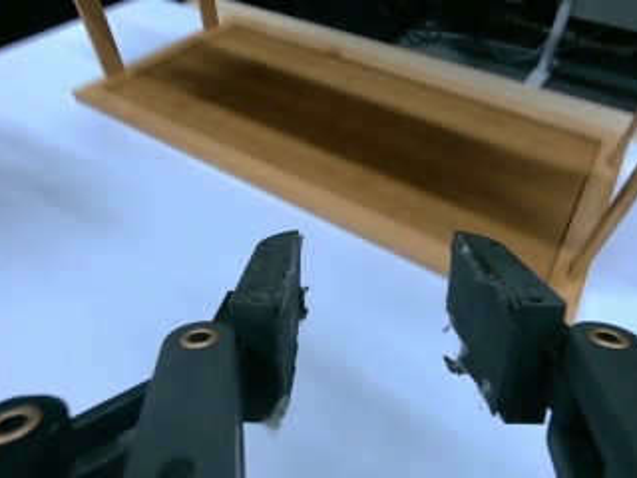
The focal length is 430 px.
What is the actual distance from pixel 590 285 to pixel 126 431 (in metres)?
0.290

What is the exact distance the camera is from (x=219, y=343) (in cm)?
6.9

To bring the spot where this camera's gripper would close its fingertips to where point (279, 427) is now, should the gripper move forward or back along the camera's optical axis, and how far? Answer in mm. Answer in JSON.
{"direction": "forward", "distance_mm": 107}

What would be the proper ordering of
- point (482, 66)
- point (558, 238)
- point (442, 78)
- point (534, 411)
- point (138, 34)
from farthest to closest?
point (482, 66) → point (138, 34) → point (442, 78) → point (558, 238) → point (534, 411)

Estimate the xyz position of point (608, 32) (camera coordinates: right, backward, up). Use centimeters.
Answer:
(120.4, -173.2, 85.7)

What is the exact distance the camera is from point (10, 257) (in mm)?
295

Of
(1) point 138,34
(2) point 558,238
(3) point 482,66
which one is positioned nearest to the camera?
(2) point 558,238

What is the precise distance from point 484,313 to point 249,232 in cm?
24.0

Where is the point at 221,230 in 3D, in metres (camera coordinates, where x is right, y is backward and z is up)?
(-0.068, -0.309, 0.006)

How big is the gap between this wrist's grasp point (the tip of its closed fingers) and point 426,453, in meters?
0.143

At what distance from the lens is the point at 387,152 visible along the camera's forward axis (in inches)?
14.05

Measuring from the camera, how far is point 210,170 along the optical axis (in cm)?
35.3

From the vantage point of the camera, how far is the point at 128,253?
296mm

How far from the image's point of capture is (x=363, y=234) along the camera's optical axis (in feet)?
0.983

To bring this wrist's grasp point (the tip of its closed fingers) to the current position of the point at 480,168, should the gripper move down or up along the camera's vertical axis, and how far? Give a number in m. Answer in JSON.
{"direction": "up", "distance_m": 0.065}

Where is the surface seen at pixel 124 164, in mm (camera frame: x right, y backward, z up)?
(-158, -359, 61)

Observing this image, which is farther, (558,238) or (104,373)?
(558,238)

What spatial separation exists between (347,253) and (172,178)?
15.6cm

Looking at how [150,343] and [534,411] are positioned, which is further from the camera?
[150,343]

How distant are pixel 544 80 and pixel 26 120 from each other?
5.689 ft

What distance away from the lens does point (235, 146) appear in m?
0.365

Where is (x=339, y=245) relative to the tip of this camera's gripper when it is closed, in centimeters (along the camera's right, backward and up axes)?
(0.1, -18.6, 0.4)

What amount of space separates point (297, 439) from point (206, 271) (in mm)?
123

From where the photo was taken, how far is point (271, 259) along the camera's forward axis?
9.0cm

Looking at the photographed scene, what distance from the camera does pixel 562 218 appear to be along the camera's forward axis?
303mm

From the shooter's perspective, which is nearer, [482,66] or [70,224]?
[70,224]

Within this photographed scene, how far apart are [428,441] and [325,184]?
19.3 centimetres
